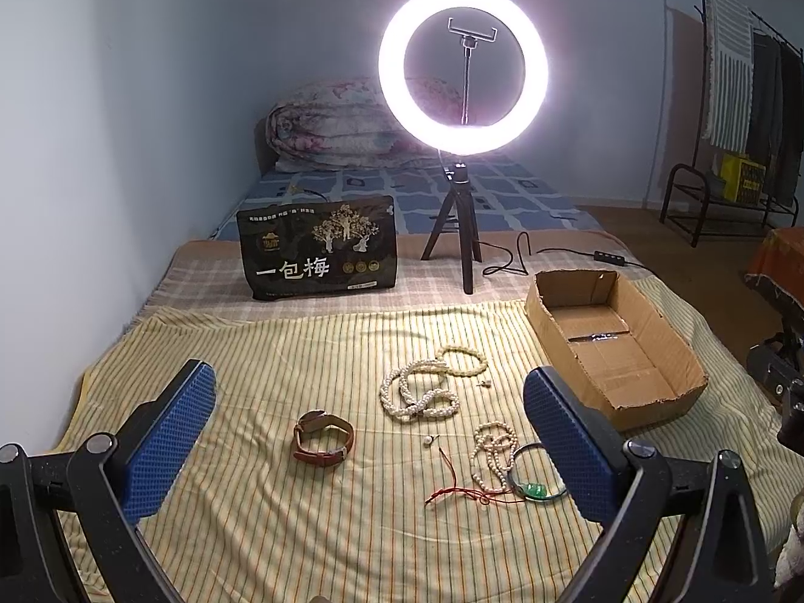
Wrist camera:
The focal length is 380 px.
the brown leather watch camera range	351 millimeters.
object width the black snack bag	143 millimeters.
the black snack bag longest dimension	235 millimeters.
farther item, the tripod vs the cardboard box at (605, 337)	The tripod.
greater camera distance (the black snack bag, the yellow striped cloth)	The black snack bag.
